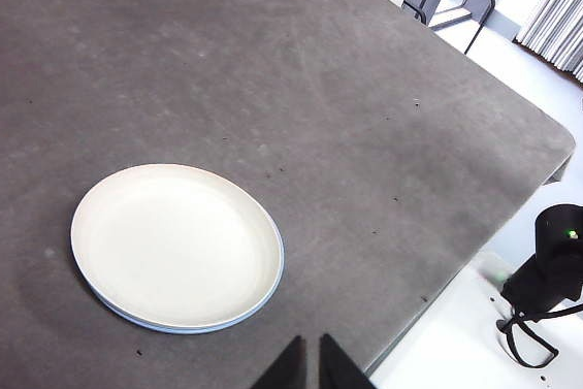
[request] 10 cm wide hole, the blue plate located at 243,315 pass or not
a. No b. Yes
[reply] a.
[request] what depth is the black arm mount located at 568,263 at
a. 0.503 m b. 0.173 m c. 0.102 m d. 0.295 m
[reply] a.
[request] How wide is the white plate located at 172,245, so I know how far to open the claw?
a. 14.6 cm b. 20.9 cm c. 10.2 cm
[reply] b.
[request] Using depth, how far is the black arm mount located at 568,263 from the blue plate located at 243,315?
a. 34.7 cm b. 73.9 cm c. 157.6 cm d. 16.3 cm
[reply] a.
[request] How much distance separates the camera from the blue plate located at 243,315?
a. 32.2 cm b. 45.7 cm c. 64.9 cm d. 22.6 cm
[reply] b.
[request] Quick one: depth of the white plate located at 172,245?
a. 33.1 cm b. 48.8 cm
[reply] b.
